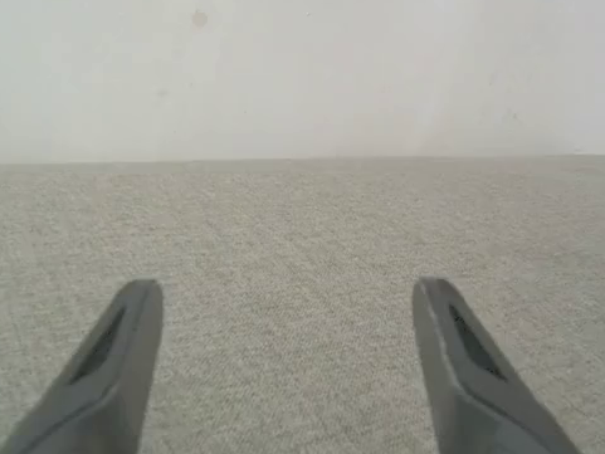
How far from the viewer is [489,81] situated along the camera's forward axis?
20.12 inches

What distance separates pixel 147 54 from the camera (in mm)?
370

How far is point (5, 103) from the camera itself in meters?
0.348

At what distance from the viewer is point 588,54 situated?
552 mm

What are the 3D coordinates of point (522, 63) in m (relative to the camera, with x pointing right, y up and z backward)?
(0.185, 0.137, -0.519)

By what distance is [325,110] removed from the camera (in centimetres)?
45.0

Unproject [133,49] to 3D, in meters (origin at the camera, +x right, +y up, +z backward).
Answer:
(-0.098, 0.103, -0.365)

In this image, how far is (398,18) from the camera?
0.439m

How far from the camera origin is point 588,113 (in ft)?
1.955

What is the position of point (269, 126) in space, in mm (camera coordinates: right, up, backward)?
(-23, 70, -435)

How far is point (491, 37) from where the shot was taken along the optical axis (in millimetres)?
488

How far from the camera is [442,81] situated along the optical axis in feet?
1.599
